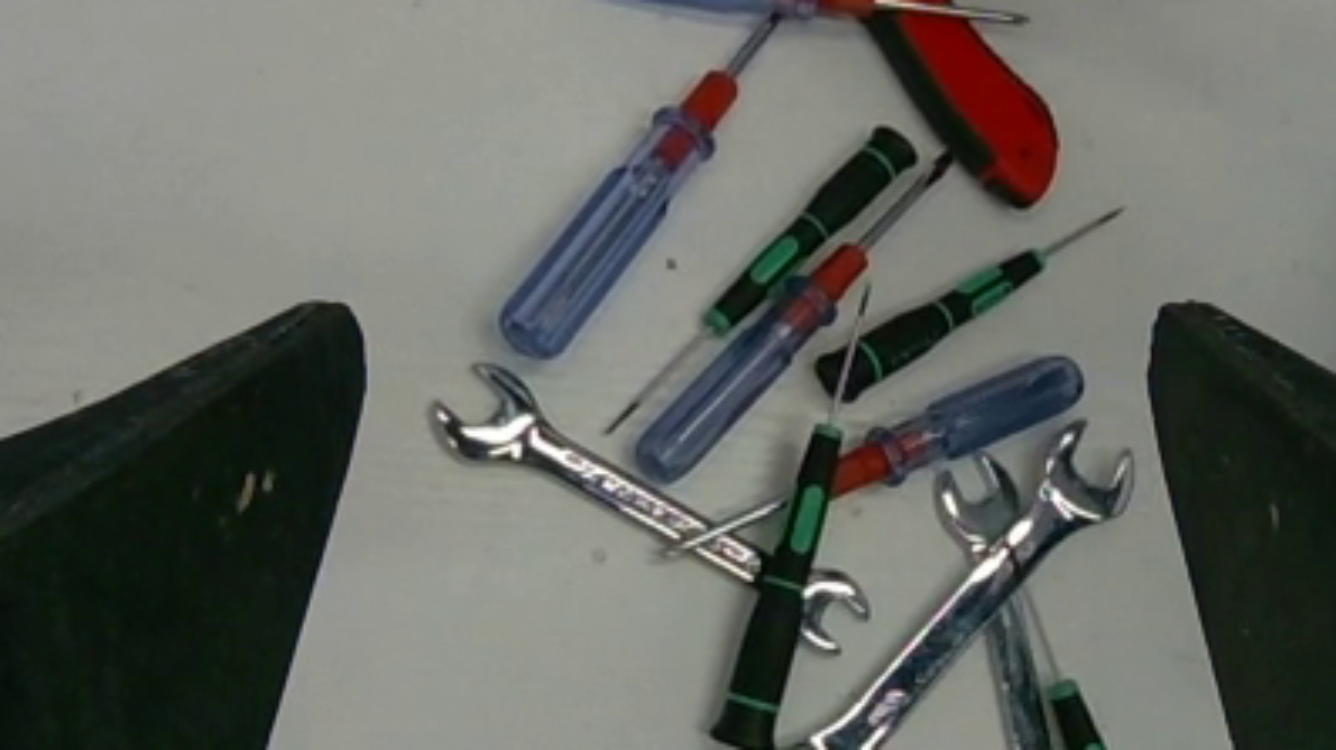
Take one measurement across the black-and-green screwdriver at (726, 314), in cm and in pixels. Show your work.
Actual span ≈ 14.4 cm
Edges: (608, 433), (903, 138)
Span in pixels = √((903 − 608)² + (433 − 138)²) = 417 px
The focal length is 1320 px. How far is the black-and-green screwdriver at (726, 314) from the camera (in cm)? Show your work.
Distance from the camera = focal length × actual span ÷ span in pixels = 1320 × 14.4 ÷ 417 = 45.6 cm
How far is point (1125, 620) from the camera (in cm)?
44.6
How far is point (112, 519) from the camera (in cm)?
9.7
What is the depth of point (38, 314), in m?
0.363
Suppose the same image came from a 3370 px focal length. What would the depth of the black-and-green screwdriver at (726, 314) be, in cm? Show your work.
Distance from the camera = focal length × actual span ÷ span in pixels = 3370 × 14.4 ÷ 417 = 116.4 cm
